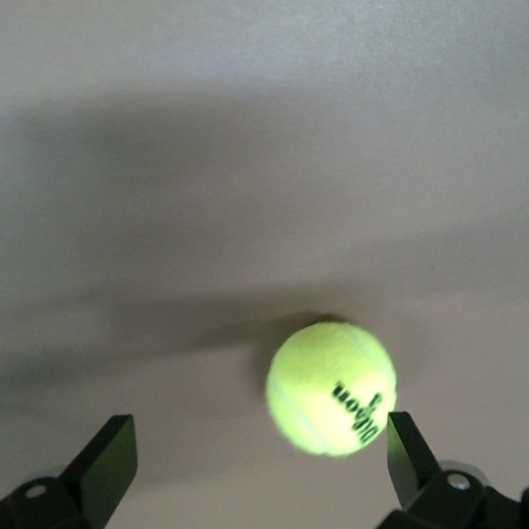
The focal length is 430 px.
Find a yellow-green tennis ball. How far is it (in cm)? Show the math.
Position in the image: (330, 385)
Edge pixels: (331, 322), (331, 455)
Apparent span = 455 - 322 = 133 px
True span ≈ 6.6 cm
Depth = focal length × true span / apparent span = 430 × 6.6 / 133 = 21.3 cm
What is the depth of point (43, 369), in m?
0.24
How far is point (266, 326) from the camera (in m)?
0.24
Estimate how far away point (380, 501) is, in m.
0.32
